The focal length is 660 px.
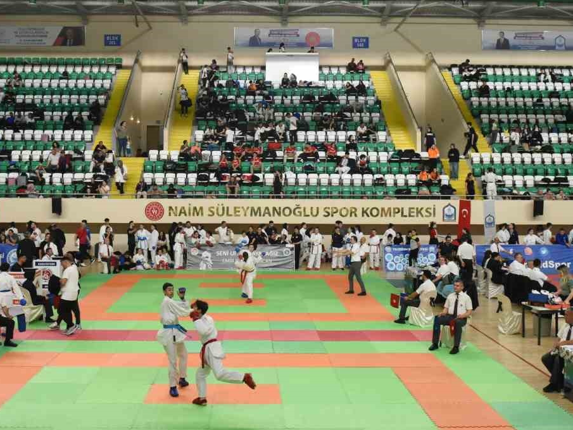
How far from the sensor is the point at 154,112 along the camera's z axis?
134ft

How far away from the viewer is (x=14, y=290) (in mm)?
13829

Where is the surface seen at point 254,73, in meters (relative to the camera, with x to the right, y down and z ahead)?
(-1.96, -8.46, 39.77)

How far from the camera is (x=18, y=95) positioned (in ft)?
120

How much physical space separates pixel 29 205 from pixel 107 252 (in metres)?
5.82

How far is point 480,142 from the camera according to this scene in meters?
34.9

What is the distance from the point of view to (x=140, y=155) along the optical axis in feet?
111

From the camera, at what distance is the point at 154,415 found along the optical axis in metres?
9.54

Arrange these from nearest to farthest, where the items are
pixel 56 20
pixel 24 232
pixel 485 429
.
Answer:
pixel 485 429, pixel 24 232, pixel 56 20

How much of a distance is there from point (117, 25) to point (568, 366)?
36.2m

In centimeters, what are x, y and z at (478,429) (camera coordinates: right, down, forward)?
(267, 298, 923)

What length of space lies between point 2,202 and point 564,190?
79.3 feet

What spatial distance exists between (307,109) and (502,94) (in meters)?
11.3

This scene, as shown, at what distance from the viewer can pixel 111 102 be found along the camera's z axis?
37.1m

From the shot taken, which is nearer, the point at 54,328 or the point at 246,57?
the point at 54,328

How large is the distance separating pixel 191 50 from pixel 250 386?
34.1 metres

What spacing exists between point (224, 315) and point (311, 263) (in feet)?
30.3

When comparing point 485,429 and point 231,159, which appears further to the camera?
point 231,159

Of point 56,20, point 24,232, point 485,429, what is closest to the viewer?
point 485,429

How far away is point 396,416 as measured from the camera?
9.68 m

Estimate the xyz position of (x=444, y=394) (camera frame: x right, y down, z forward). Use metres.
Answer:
(2.55, 2.90, 10.69)

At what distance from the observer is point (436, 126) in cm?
3903

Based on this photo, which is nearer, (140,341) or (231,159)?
(140,341)
